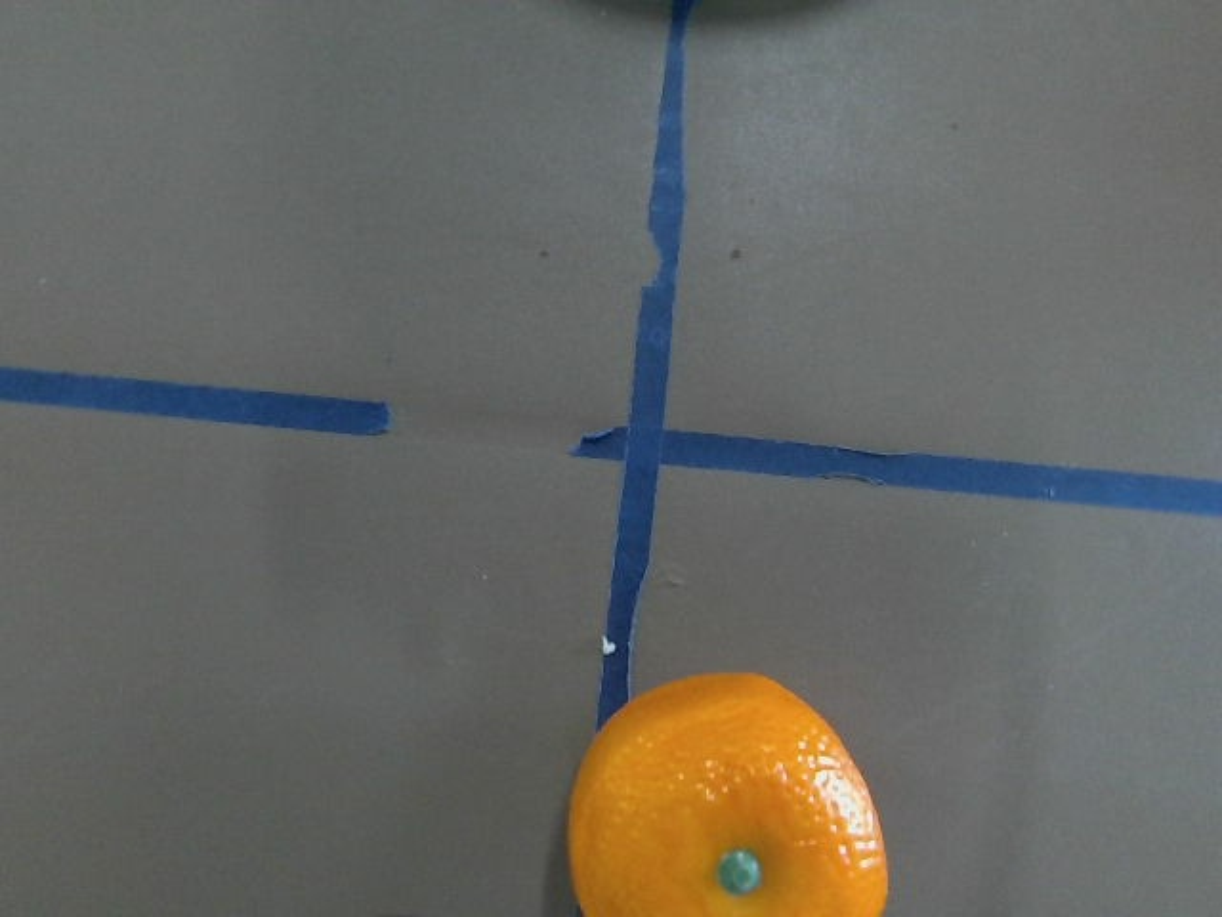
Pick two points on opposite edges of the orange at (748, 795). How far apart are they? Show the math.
True size ≈ 6.7 cm
Endpoints: (573, 795), (869, 795)
Size in pixels = 869 − 573 = 296 px
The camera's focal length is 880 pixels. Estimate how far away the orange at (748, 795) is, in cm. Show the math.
Distance = focal length × true size ÷ size in pixels = 880 × 6.7 ÷ 296 = 19.9 cm
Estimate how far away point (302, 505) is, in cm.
24.9
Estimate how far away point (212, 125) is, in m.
0.260
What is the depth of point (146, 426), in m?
0.251
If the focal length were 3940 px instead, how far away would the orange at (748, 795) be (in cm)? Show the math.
Distance = focal length × true size ÷ size in pixels = 3940 × 6.7 ÷ 296 = 89.2 cm
